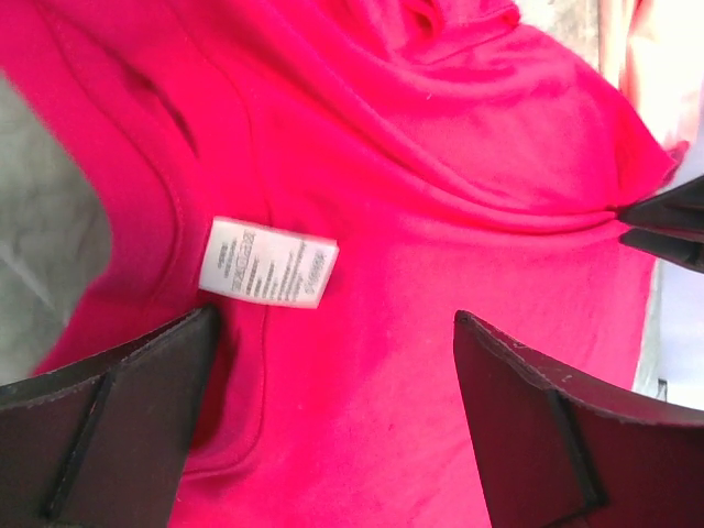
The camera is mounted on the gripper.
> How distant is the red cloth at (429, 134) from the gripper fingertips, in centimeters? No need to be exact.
11 cm
